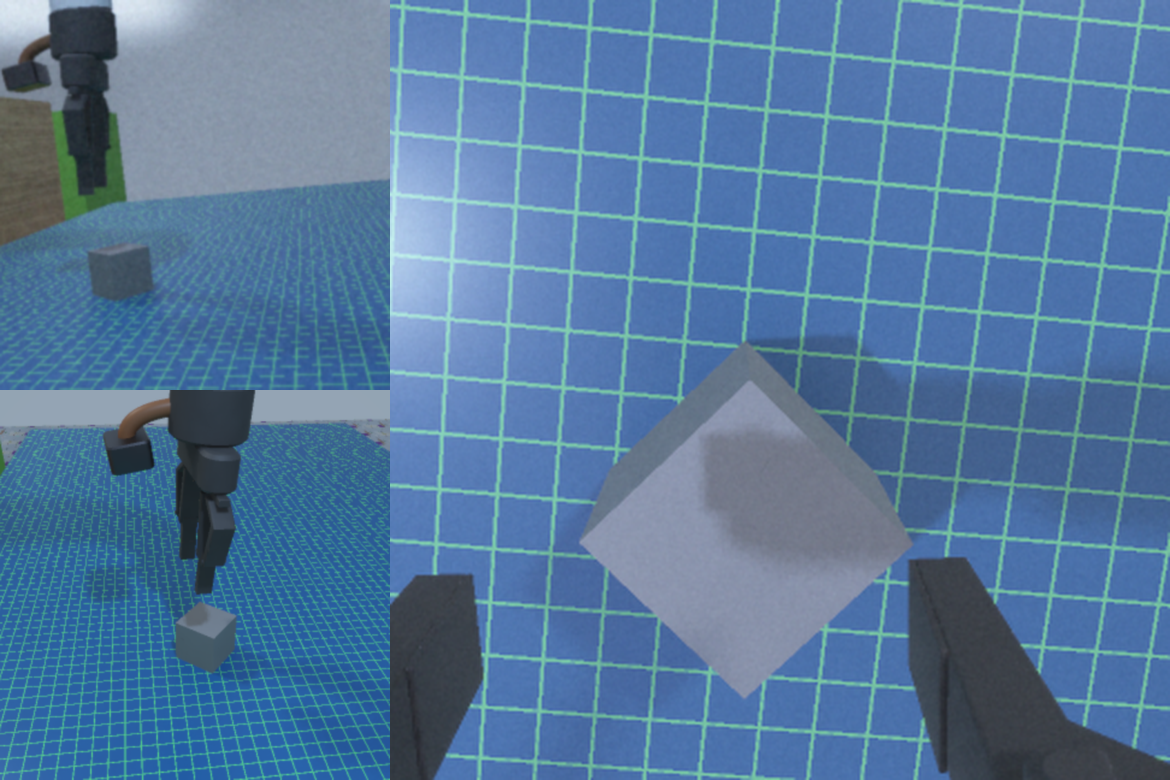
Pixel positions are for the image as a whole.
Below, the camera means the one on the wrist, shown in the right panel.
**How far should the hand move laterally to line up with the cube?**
0.006 m to the right

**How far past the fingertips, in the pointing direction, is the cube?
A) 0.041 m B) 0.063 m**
B)

